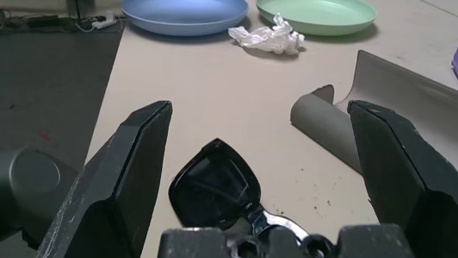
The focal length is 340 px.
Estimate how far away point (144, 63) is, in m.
0.370
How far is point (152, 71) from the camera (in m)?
0.355
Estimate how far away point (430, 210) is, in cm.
8.0
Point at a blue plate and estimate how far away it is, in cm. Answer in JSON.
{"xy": [179, 10], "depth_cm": 53.4}
